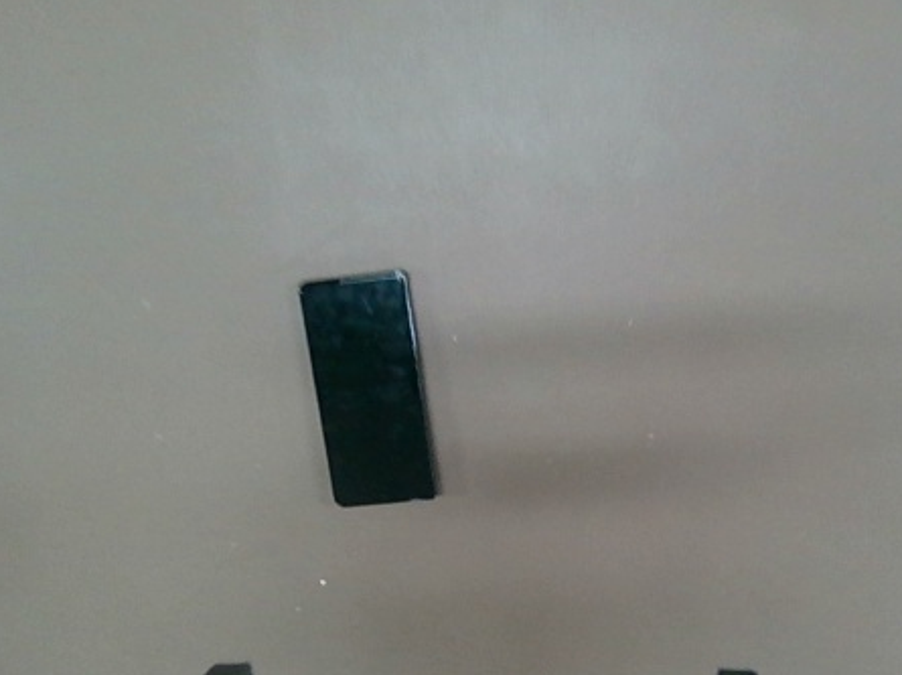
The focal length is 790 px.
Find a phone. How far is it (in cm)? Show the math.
Position in the image: (361, 333)
Edge pixels: (352, 275), (385, 502)
Size in pixels = sqrt((385 - 352)^2 + (502 - 275)^2) = 229 px
Physical size ≈ 15.6 cm
Distance = focal length * physical size / size in pixels = 790 * 15.6 / 229 = 53.8 cm
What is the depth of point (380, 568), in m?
0.564
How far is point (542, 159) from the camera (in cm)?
49.8
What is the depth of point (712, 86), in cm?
48.8
